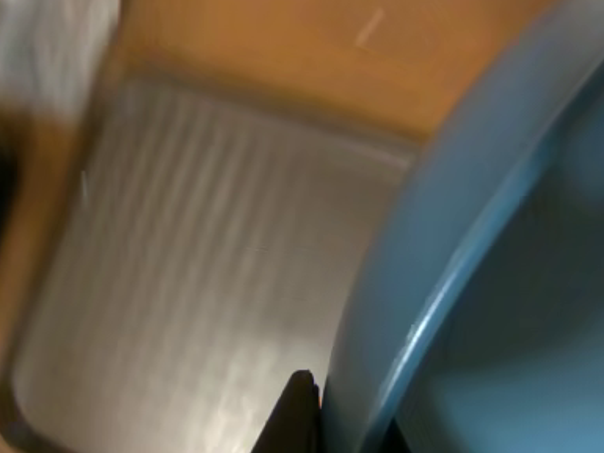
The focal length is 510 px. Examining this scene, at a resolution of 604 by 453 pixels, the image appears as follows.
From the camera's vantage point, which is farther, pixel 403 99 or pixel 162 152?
pixel 162 152

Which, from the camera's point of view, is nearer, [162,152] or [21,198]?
[162,152]

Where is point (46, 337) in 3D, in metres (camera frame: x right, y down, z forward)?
(-0.200, 0.087, 0.402)

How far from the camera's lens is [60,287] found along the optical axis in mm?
403

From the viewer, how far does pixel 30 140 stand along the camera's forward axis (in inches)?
16.77

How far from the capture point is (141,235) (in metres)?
0.39

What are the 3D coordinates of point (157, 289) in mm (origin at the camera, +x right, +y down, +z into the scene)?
(-107, 47, 382)

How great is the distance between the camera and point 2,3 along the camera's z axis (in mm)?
428

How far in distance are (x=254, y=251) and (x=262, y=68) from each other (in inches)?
5.40

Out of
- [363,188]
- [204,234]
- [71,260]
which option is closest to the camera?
[363,188]

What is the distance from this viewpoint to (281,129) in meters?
0.37

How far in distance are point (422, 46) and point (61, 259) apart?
0.32 metres

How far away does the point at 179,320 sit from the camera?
0.38m

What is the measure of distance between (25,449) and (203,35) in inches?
13.81

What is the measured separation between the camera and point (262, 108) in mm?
377

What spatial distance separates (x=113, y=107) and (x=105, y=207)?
81 millimetres

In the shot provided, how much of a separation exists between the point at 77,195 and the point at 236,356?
18.3 cm

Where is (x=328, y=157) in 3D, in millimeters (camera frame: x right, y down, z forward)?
(19, -49, 360)

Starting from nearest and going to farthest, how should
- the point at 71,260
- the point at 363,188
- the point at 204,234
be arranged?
the point at 363,188, the point at 204,234, the point at 71,260

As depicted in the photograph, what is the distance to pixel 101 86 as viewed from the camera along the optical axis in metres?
0.41

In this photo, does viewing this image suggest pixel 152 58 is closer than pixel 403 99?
No

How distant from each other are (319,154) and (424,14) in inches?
4.82

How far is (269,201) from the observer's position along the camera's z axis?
0.37 m
